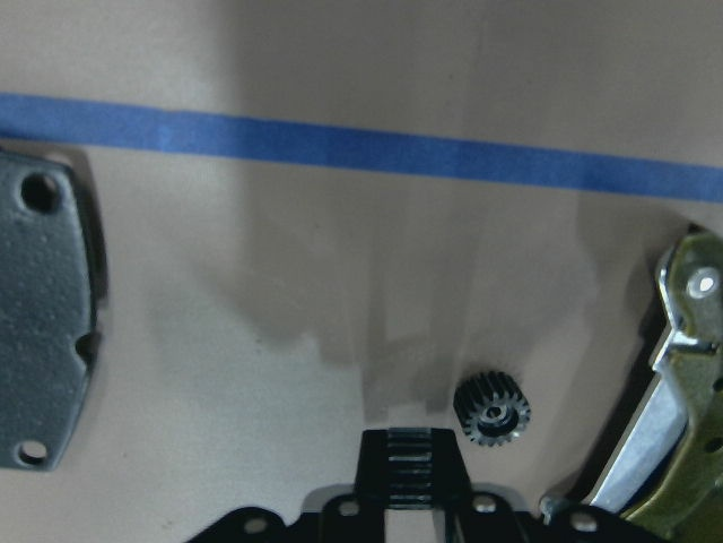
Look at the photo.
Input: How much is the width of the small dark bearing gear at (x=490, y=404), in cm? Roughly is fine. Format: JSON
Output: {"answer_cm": 2}
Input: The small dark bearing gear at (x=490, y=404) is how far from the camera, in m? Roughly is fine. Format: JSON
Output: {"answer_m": 0.15}
